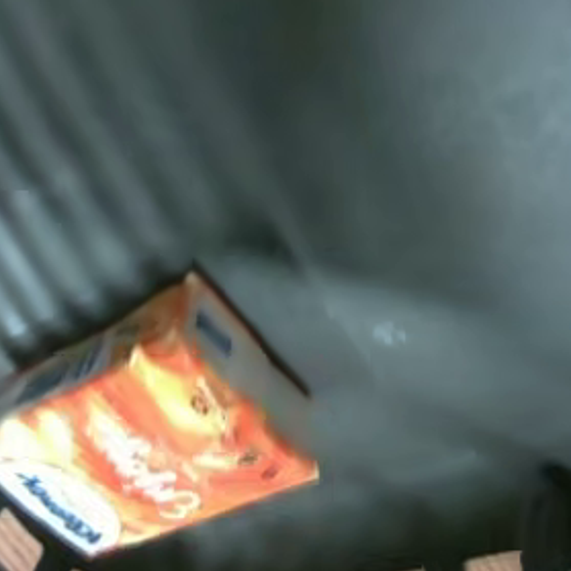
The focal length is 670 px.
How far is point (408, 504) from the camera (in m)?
0.178
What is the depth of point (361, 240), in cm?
15.8
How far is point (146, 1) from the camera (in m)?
0.144
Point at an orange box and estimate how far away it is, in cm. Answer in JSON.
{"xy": [136, 445], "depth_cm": 15.5}
